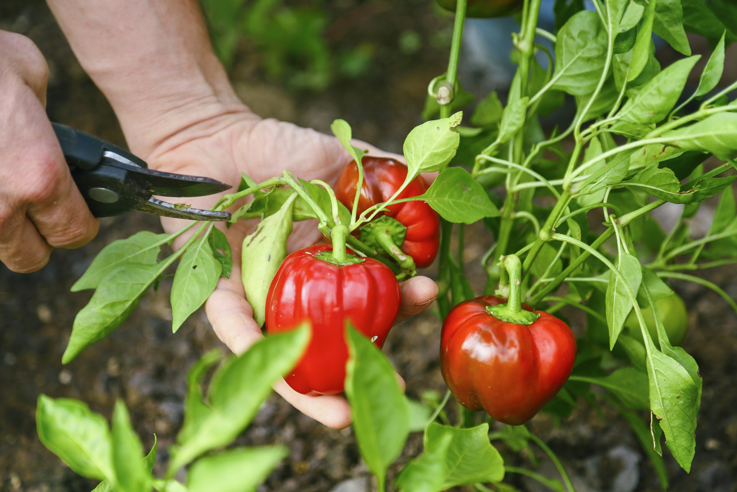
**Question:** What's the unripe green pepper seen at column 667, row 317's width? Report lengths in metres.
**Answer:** Around 0.046 m.

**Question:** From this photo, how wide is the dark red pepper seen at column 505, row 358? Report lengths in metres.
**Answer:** Around 0.075 m.

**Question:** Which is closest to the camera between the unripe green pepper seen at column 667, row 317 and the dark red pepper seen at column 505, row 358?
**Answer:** The dark red pepper.

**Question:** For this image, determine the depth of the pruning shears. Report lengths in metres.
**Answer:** Around 0.394 m.

